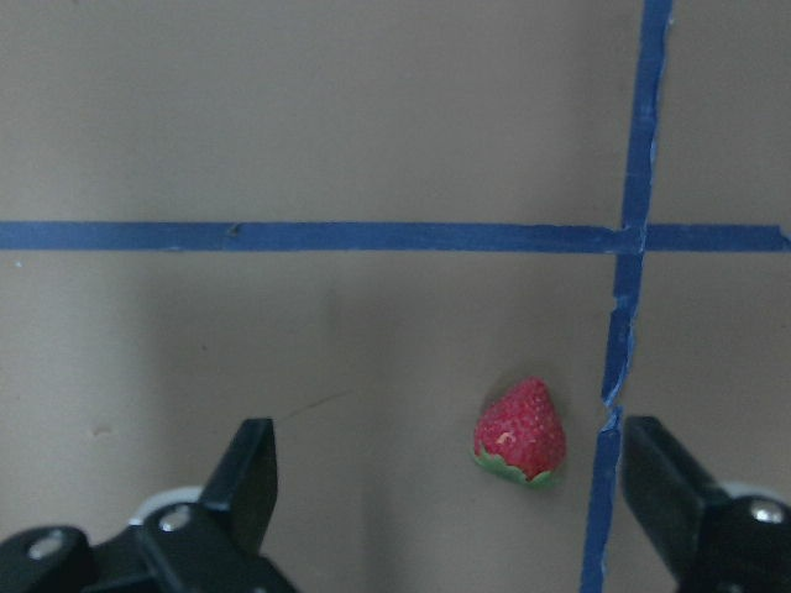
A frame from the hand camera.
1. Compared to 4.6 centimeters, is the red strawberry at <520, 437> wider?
nope
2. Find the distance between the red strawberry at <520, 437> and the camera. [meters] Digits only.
0.191
